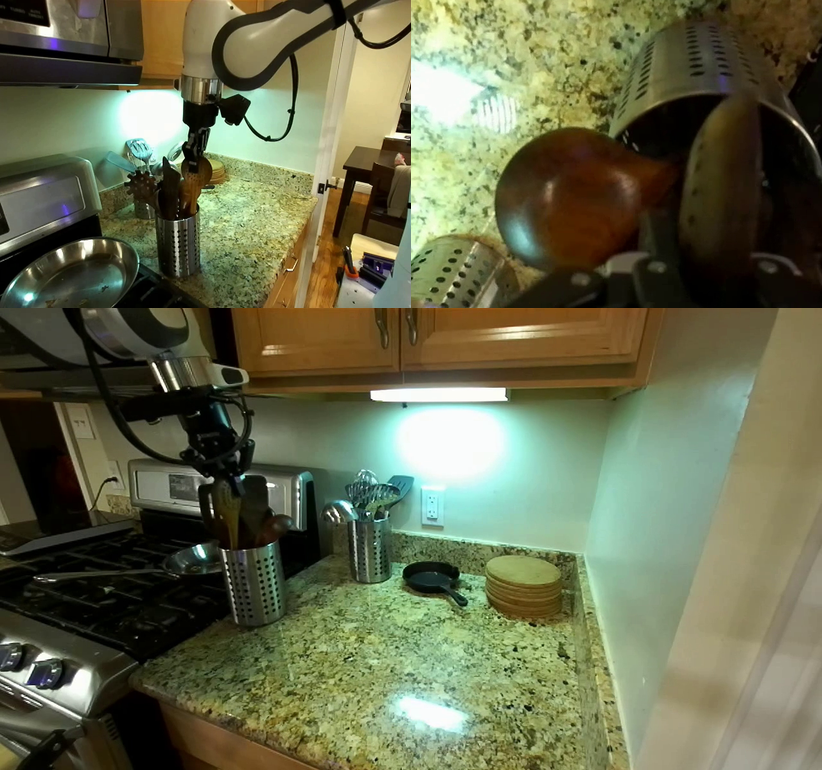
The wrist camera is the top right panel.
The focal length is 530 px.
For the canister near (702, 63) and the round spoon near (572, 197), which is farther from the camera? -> canister
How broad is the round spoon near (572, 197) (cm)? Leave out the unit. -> 6.8
